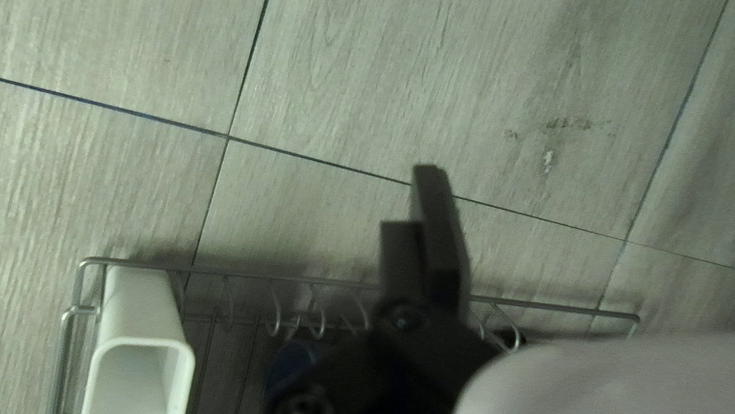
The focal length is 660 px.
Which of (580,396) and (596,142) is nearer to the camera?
(580,396)

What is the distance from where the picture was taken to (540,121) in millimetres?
442

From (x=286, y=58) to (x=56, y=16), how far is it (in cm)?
11.9

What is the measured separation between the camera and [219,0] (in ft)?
1.16

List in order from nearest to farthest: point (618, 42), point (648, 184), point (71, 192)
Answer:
point (71, 192), point (618, 42), point (648, 184)

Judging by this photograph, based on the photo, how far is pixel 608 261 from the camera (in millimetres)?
499

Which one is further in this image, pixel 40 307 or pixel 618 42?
pixel 618 42

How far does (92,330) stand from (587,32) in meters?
0.36

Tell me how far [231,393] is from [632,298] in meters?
0.31

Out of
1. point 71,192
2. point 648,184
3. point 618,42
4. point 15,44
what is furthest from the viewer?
point 648,184

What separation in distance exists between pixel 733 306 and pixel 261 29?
450 mm

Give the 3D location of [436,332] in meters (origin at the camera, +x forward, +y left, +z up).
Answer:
(0.106, -0.011, -0.020)

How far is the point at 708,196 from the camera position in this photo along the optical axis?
51.2cm

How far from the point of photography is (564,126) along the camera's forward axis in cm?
45.0

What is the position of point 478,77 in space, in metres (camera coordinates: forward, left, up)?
(0.418, -0.070, 0.081)

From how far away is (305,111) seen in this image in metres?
0.39

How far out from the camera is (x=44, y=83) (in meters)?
0.34

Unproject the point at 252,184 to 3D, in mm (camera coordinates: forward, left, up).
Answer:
(392, 68, 13)

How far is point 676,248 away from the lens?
1.699ft

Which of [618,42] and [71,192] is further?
[618,42]

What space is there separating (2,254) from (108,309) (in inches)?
3.19

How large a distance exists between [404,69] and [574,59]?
120 millimetres

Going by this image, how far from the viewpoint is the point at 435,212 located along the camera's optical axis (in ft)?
0.43
